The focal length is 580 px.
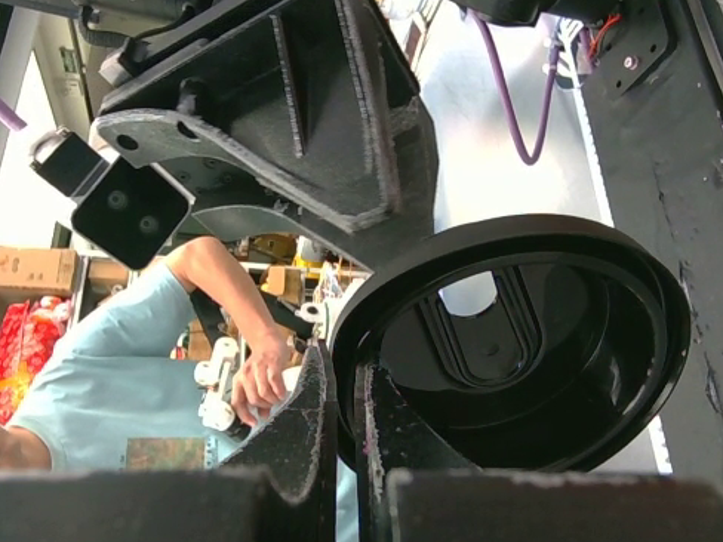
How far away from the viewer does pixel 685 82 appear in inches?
16.65

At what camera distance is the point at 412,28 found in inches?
40.57

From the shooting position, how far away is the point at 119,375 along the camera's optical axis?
45.42 inches

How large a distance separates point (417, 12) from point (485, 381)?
98.0 centimetres

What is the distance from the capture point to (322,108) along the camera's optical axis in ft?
0.53

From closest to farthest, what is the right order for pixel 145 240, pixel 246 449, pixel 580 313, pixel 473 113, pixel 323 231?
pixel 246 449 → pixel 580 313 → pixel 323 231 → pixel 145 240 → pixel 473 113

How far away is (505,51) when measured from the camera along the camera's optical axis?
0.70 m

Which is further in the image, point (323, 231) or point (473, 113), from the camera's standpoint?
point (473, 113)

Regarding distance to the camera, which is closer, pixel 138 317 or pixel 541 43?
pixel 541 43

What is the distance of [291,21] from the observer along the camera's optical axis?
17.5 centimetres

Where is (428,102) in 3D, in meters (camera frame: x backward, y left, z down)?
(-0.940, -0.109, -0.271)

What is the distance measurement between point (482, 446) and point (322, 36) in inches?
5.18

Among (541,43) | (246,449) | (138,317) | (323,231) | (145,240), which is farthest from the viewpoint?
(138,317)

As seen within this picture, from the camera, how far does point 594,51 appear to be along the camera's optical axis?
20.41 inches

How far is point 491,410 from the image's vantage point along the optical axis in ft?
0.56

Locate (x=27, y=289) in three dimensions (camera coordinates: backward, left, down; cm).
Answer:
(-344.6, 200.7, 11.1)

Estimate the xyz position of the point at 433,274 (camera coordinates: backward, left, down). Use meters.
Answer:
(-0.128, -0.016, 0.001)

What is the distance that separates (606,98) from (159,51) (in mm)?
424

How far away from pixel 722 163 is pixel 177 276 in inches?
40.48

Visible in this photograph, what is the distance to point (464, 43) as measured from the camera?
0.82 m

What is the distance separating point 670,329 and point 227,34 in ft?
0.50

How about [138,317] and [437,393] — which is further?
[138,317]
